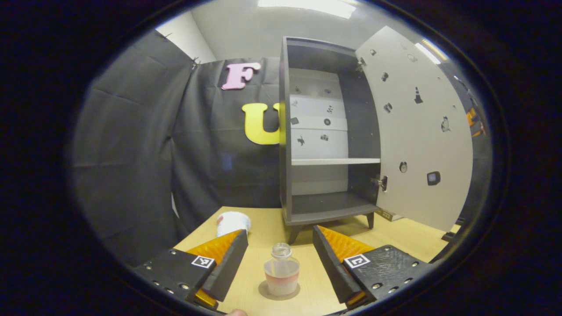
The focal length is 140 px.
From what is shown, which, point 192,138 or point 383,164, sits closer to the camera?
point 383,164

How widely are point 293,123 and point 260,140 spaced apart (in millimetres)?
254

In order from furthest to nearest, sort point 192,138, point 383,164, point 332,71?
point 192,138 > point 332,71 > point 383,164

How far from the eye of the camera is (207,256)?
0.075 metres

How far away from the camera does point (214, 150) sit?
0.826m

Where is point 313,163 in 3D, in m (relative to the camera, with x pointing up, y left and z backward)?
(-0.013, -0.105, -0.426)

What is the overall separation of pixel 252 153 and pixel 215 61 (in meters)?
1.038

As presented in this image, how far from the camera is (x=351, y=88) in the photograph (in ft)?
1.907

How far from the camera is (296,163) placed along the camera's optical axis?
1.373 feet

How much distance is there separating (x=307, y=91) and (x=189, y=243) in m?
1.004

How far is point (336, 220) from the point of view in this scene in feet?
1.985

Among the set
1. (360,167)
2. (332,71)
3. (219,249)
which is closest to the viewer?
(219,249)

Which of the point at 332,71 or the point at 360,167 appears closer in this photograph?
the point at 360,167

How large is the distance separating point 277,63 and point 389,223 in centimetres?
147.3

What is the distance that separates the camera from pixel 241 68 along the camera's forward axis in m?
0.879

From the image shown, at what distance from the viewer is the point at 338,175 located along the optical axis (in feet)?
2.325

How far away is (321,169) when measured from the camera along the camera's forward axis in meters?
0.700

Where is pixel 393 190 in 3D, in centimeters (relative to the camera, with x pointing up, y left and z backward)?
(-11.8, -38.8, -35.3)

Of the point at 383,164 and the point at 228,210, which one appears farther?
the point at 228,210

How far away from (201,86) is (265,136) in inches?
28.00

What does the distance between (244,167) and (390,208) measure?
2.602 feet

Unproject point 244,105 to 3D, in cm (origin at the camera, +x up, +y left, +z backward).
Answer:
(42.6, 24.1, -86.4)

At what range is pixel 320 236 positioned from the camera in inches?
4.49
